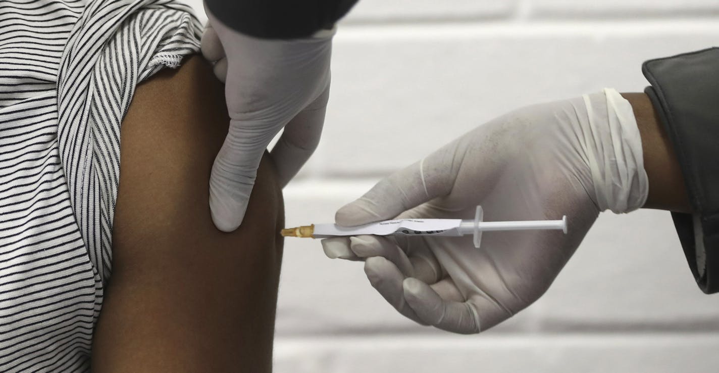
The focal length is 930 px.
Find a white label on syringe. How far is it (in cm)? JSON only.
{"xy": [394, 227], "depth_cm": 46.7}
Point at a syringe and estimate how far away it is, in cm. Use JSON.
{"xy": [425, 227], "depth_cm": 45.5}
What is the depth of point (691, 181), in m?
0.471
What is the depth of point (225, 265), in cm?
43.1
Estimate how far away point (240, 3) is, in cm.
37.0
